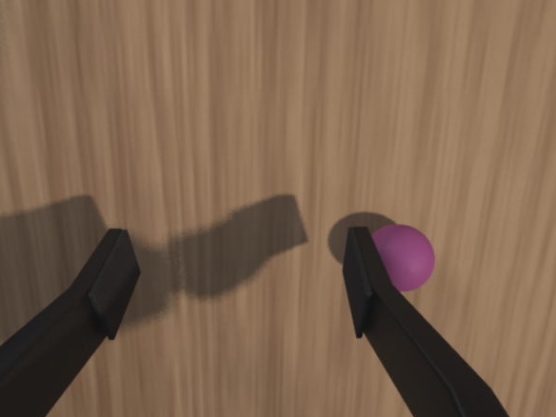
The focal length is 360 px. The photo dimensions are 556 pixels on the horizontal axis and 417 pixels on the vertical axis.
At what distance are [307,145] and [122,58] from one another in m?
0.09

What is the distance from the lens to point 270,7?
0.15 metres

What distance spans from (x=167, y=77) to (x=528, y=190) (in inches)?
6.49

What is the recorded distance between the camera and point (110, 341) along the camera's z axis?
0.18m

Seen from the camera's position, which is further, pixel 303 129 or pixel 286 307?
pixel 286 307

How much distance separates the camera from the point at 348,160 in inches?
6.31

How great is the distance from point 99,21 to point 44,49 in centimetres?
2.6

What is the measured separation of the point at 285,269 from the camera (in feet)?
0.57

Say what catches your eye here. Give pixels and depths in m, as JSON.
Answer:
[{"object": "ball", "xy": [405, 255], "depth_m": 0.142}]

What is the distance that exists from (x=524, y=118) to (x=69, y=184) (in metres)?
0.20

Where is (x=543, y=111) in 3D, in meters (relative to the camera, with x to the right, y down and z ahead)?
(0.112, -0.041, 0.155)

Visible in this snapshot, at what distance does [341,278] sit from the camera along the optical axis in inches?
6.84

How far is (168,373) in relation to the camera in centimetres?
18.7

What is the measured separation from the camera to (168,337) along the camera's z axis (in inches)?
7.15

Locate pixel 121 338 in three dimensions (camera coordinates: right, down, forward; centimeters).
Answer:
(-7.9, 6.5, 18.2)

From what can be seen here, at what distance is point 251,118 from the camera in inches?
6.15
